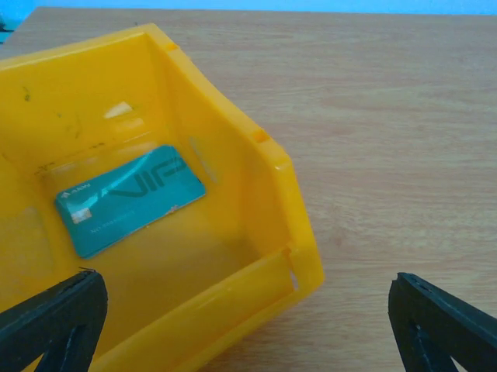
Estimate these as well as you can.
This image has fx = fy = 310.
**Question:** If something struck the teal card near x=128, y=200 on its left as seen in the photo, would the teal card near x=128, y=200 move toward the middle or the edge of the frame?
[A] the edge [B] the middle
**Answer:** B

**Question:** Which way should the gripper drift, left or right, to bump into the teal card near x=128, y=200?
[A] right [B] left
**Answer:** B

